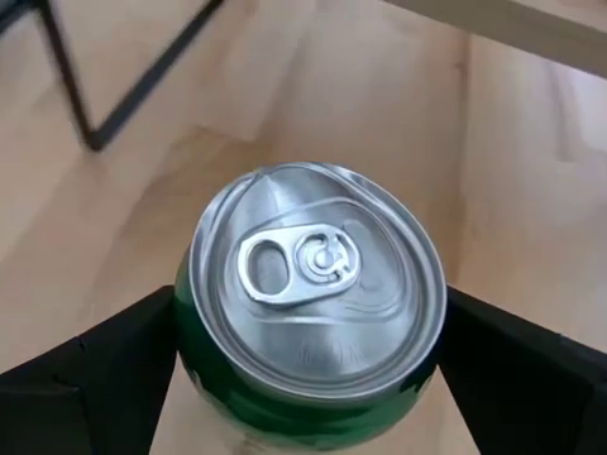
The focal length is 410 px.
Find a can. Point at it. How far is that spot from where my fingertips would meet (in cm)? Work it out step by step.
Where the fingertips would meet: at (310, 298), depth ≈ 10.9 cm
Can: at (311, 296), depth ≈ 8.9 cm
Forward = object depth - fingertip depth = 8.9 - 10.9 = -2.0 cm
Right of the fingertips ≈ -0.2 cm
Down from the fingertips ≈ -0.4 cm
Total distance = √(forward² + right² + down²) = √((-2.0)² + (-0.2)² + (-0.4)²) = 2.0 cm
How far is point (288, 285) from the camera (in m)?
0.089
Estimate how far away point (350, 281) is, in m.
0.092
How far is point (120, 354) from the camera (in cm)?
7.1
